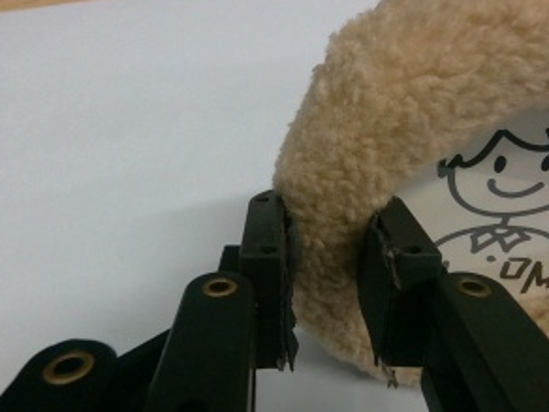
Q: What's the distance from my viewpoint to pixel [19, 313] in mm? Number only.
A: 157
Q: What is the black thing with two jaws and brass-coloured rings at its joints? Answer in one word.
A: Gripper
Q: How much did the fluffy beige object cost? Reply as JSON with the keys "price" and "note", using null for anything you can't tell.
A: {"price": null, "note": "The price can't be told from the photo."}
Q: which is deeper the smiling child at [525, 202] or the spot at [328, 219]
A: smiling child
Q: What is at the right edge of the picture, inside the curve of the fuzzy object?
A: It is a simple line drawing of a smiling cartoon person with some lettering below.
